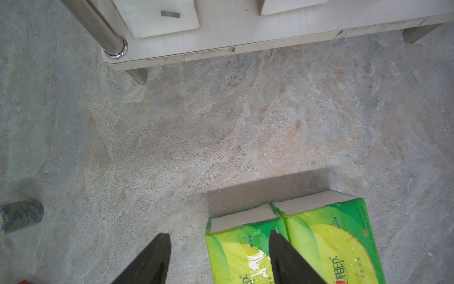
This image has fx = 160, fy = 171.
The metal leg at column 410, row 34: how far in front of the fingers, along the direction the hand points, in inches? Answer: About 9.5 inches.
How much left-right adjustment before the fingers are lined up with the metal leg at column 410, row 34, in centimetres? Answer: Right 30.4 centimetres.
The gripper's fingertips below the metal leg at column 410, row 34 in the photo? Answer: Yes.
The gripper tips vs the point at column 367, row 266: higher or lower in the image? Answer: Higher.
